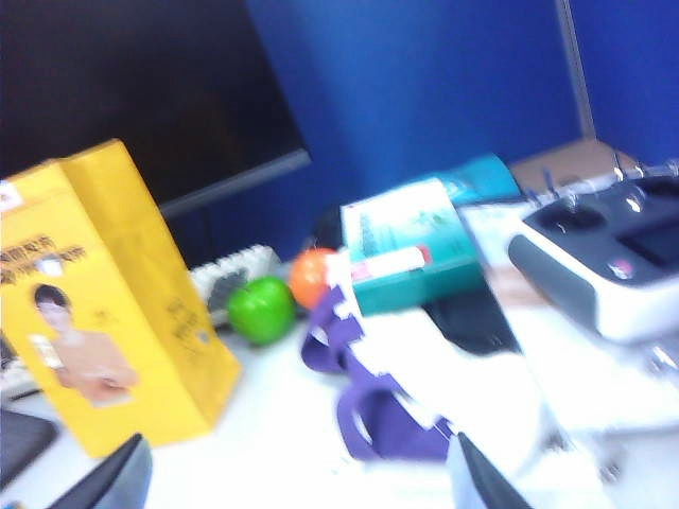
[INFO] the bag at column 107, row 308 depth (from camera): 0.415 m
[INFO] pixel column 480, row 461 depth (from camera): 0.088 m
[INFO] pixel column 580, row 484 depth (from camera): 0.283 m
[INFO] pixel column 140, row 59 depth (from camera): 0.553 m
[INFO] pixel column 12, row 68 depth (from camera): 0.557 m
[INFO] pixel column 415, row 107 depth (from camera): 0.690 m
